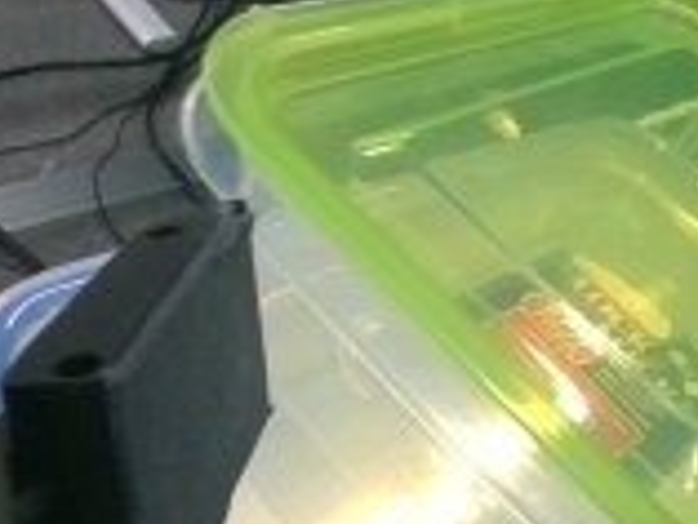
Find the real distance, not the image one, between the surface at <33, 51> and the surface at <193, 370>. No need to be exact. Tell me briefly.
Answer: Taking depth into account, the surface at <33, 51> and the surface at <193, 370> are 165 centimetres apart.
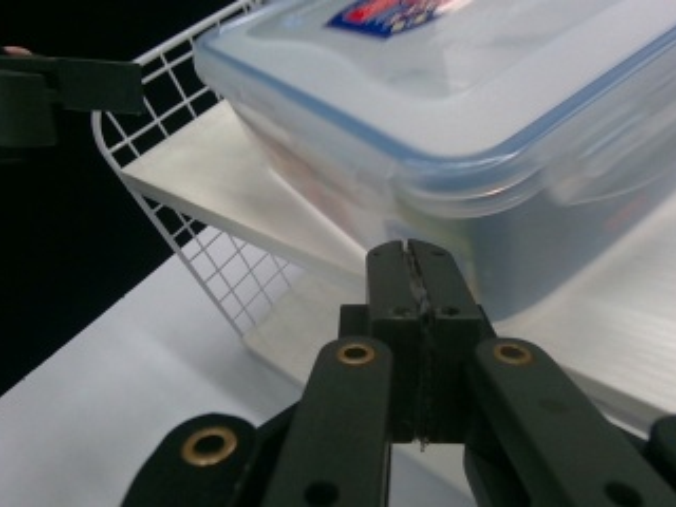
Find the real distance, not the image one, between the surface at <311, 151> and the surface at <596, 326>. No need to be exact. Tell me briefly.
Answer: Taking depth into account, the surface at <311, 151> and the surface at <596, 326> are 11 centimetres apart.
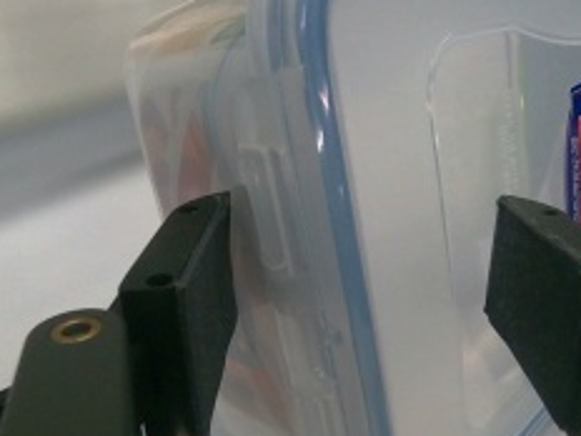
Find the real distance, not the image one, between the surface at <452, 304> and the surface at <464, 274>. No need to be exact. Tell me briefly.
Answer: Taking depth into account, the surface at <452, 304> and the surface at <464, 274> are 1 centimetre apart.
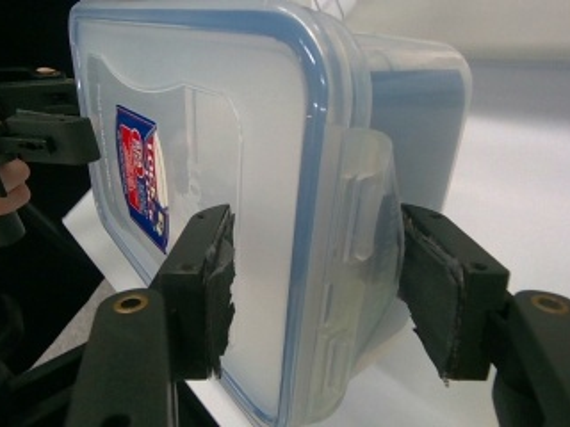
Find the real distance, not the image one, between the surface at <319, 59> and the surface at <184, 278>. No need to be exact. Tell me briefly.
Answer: Taking depth into account, the surface at <319, 59> and the surface at <184, 278> are 5 centimetres apart.
